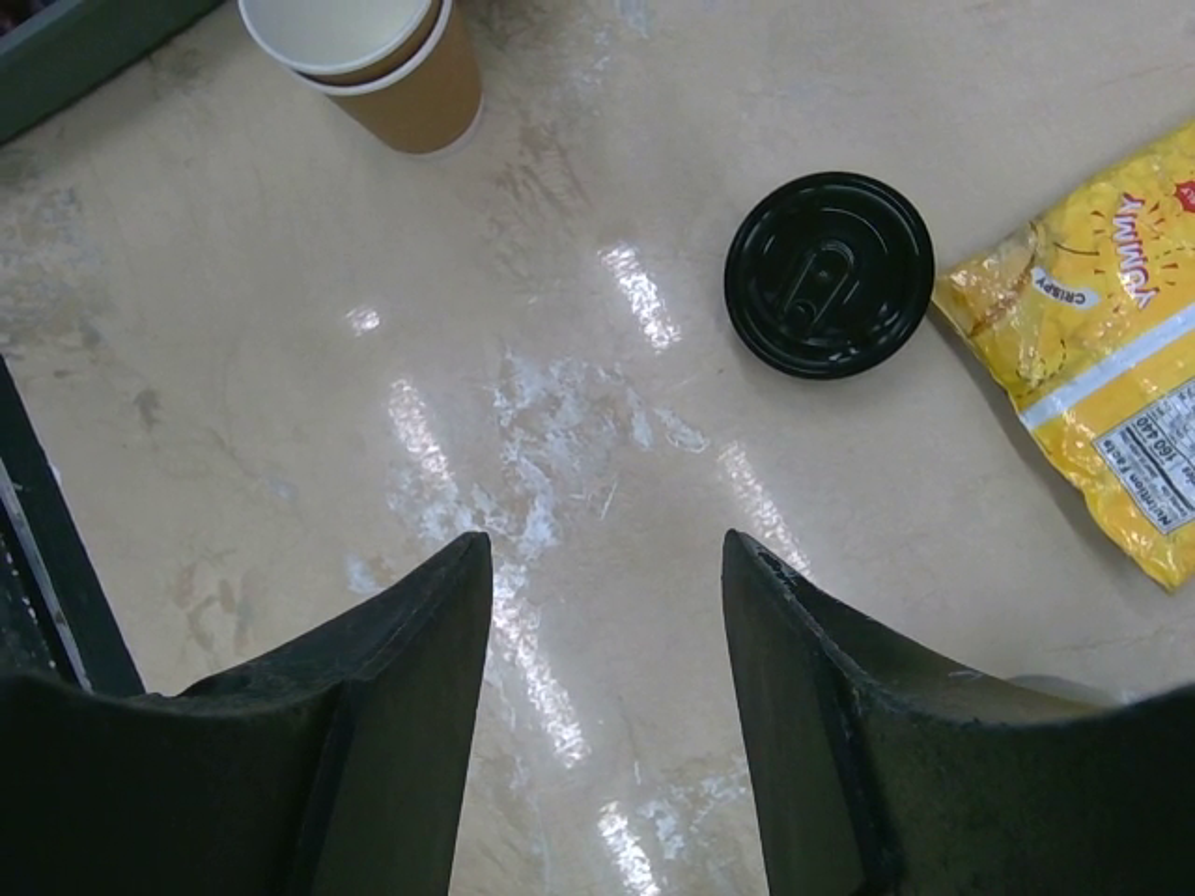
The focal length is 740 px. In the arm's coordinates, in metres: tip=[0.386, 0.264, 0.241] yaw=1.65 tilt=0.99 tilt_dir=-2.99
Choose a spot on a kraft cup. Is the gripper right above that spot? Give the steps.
Kraft cup: pixel (346, 42)
Going straight down, the gripper lands at: (659, 545)
Gap right in the picture ≈ -0.132 m
Gap up in the picture ≈ 0.218 m
Picture right, in the arm's axes = (cos(yaw), sin(yaw)) = (cos(1.65), sin(1.65)) = (-0.079, 0.997)
Picture up, in the arm's axes = (-sin(yaw), cos(yaw)) = (-0.997, -0.079)
Move = gap right × picture right + gap up × picture up = -0.132 × (-0.079, 0.997) + 0.218 × (-0.997, -0.079) = (-0.207, -0.149) m
New position = tip + move = (0.386, 0.264) + (-0.207, -0.149) = (0.179, 0.115) m
Length of the move = √((-0.207)² + (-0.149)²) = 0.255 m
Lined up (within 0.02 m)? 0.255 ≥ 0.02, so no
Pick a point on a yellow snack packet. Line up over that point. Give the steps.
Yellow snack packet: pixel (1076, 312)
Going straight down, the gripper lands at: (659, 545)
Gap right in the picture ≈ 0.191 m
Gap up in the picture ≈ 0.105 m
Picture right, in the arm's axes = (cos(yaw), sin(yaw)) = (cos(1.65), sin(1.65)) = (-0.079, 0.997)
Picture up, in the arm's axes = (-sin(yaw), cos(yaw)) = (-0.997, -0.079)
Move = gap right × picture right + gap up × picture up = 0.191 × (-0.079, 0.997) + 0.105 × (-0.997, -0.079) = (-0.120, 0.182) m
New position = tip + move = (0.386, 0.264) + (-0.120, 0.182) = (0.266, 0.446) m
Length of the move = √((-0.120)² + 0.182²) = 0.218 m
Lined up before moving (within 0.02 m)? 0.218 ≥ 0.02, so no
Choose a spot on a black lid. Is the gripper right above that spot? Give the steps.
Black lid: pixel (831, 256)
Going straight down, the gripper lands at: (659, 545)
Gap right in the picture ≈ 0.081 m
Gap up in the picture ≈ 0.132 m
Picture right, in the arm's axes = (cos(yaw), sin(yaw)) = (cos(1.65), sin(1.65)) = (-0.079, 0.997)
Picture up, in the arm's axes = (-sin(yaw), cos(yaw)) = (-0.997, -0.079)
Move = gap right × picture right + gap up × picture up = 0.081 × (-0.079, 0.997) + 0.132 × (-0.997, -0.079) = (-0.138, 0.070) m
New position = tip + move = (0.386, 0.264) + (-0.138, 0.070) = (0.248, 0.334) m
Length of the move = √((-0.138)² + 0.070²) = 0.155 m
Lined up (within 0.02 m)? 0.155 ≥ 0.02, so no
